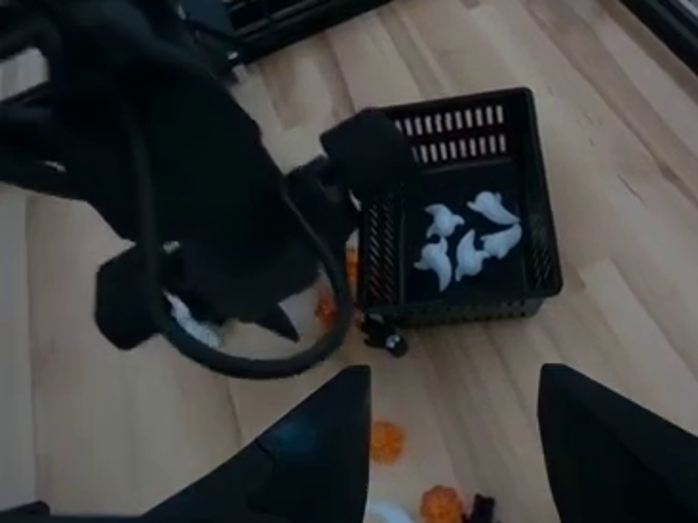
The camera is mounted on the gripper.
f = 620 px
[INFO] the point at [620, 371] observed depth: 34 centimetres.
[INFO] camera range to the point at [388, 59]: 53 centimetres.
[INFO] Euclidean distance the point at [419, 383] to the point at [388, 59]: 29 centimetres.
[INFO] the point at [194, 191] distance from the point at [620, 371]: 25 centimetres.
